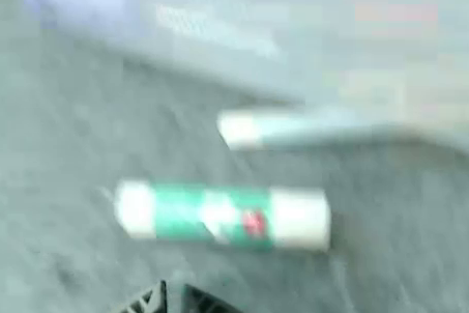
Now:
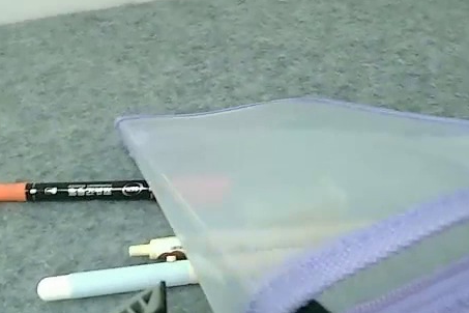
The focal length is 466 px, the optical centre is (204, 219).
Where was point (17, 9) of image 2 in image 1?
out of view
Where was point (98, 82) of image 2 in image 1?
out of view
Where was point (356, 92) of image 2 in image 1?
out of view
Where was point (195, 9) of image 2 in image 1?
out of view
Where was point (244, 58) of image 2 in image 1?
out of view
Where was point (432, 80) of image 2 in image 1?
out of view
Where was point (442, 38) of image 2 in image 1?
out of view
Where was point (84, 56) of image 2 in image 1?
out of view
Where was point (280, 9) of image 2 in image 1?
out of view
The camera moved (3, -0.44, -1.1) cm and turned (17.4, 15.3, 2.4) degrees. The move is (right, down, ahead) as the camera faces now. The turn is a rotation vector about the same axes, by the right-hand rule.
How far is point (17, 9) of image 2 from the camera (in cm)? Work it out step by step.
In image 1: out of view, so can't triangulate
Estimated depth ≈ 39.8 cm
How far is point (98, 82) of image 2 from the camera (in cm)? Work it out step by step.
In image 1: out of view, so can't triangulate
Estimated depth ≈ 34.7 cm
